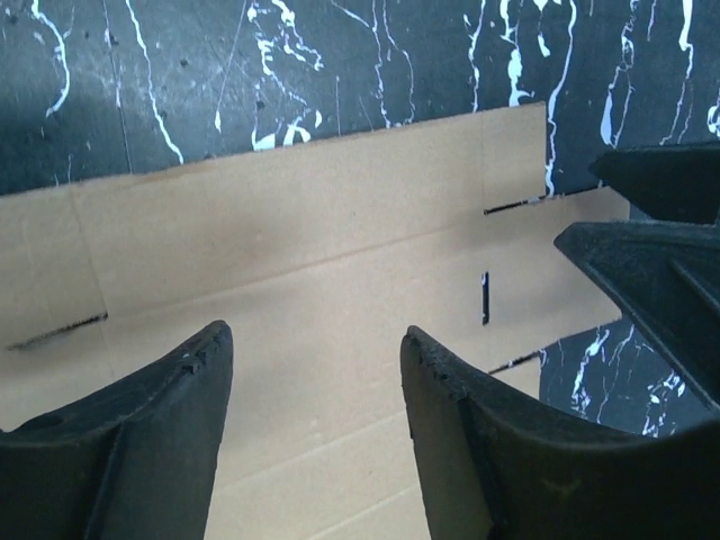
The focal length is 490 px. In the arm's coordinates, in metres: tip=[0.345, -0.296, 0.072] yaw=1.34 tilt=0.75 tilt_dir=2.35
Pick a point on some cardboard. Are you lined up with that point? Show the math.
Cardboard: at (315, 261)
Where the gripper would land if lowered straight down: (256, 288)
Offset right in the image ≈ 0.027 m
Offset up in the image ≈ 0.008 m
Image right, in the arm's axes = (cos(yaw), sin(yaw)) = (cos(1.34), sin(1.34)) = (0.229, 0.973)
Image up, in the arm's axes = (-sin(yaw), cos(yaw)) = (-0.973, 0.229)
Move = offset right · image right + offset up · image up = 0.027 · (0.229, 0.973) + 0.008 · (-0.973, 0.229) = (-0.002, 0.028) m
Goal = tip + move = (0.345, -0.296) + (-0.002, 0.028) = (0.343, -0.268) m
Distance to move = √((-0.002)² + 0.028²) = 0.028 m
Lined up (within 0.02 m)? 0.028 ≥ 0.02, so no
